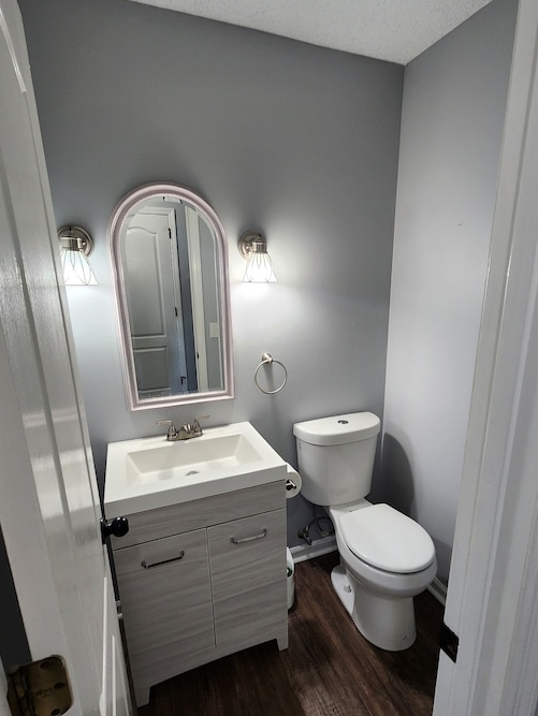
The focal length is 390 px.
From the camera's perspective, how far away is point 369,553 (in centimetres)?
145

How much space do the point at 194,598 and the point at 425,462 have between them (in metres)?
1.19

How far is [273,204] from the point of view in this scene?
1692 millimetres

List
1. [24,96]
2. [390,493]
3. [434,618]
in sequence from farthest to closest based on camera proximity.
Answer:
[390,493] → [434,618] → [24,96]

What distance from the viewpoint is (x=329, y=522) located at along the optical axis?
205 cm

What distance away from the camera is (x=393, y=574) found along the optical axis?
137 centimetres

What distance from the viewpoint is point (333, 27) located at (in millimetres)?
1520

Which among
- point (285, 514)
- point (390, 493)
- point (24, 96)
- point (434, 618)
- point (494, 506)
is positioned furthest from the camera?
point (390, 493)

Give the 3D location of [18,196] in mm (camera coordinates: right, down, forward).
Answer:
(-303, -193, 506)

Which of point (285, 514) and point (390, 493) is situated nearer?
point (285, 514)

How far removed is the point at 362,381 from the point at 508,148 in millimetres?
1565

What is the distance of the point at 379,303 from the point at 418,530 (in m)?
1.09

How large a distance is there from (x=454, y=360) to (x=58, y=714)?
5.34 feet

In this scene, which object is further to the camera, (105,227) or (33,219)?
(105,227)

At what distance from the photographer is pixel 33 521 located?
14.5 inches

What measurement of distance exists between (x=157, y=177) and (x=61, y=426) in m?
1.23

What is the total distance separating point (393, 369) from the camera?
2.00m

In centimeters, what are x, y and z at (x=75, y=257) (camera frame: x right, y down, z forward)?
(-68, -35, 144)

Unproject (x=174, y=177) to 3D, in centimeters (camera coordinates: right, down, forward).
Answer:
(-36, -68, 156)

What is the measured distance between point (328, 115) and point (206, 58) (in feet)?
1.71

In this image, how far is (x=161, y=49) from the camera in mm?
1465

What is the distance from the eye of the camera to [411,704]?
130 centimetres

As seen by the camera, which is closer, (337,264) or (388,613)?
(388,613)
